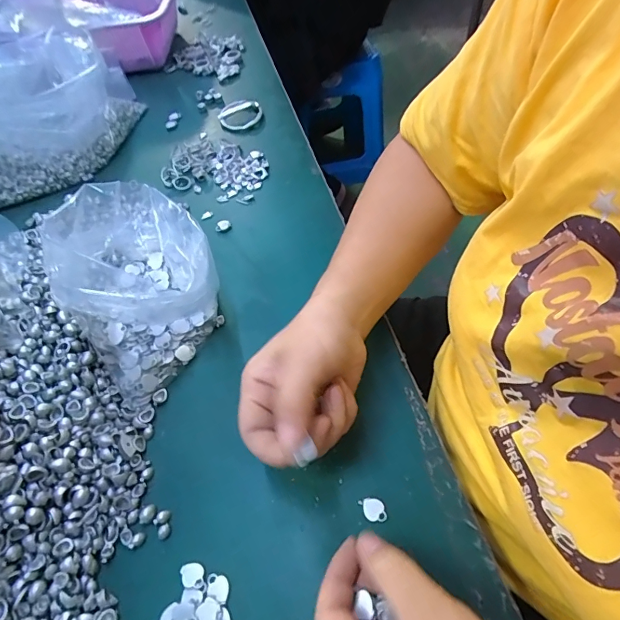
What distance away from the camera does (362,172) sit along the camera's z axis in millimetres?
1270

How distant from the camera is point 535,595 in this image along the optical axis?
10.55 inches

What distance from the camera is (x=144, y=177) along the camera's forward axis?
21.90 inches

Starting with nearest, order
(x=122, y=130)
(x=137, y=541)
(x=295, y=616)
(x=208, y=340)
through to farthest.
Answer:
1. (x=295, y=616)
2. (x=137, y=541)
3. (x=208, y=340)
4. (x=122, y=130)

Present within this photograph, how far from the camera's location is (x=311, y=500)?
0.283m

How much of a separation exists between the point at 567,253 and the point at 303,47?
35.86 inches

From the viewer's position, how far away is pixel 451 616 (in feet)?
0.602

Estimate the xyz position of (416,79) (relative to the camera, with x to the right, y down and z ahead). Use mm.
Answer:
(462, -999, 1789)

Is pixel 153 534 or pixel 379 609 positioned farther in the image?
pixel 153 534

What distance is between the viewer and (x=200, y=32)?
646mm

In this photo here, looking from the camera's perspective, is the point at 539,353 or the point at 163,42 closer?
the point at 539,353

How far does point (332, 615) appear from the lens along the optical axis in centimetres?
20.3

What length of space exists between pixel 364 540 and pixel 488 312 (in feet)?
0.473

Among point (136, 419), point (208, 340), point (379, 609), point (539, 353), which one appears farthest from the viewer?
point (208, 340)

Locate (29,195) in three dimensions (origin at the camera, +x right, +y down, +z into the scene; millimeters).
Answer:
(-338, -138, 498)

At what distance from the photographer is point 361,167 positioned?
49.84 inches

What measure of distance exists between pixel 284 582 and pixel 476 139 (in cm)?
30.6

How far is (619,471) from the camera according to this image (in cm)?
16.3

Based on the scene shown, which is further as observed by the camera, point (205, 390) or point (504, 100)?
point (205, 390)

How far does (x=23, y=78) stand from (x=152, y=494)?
1.685 ft

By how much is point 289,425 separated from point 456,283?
0.465 feet

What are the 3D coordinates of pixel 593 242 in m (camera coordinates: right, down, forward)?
(0.120, -0.029, 0.176)

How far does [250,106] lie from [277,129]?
0.174 feet
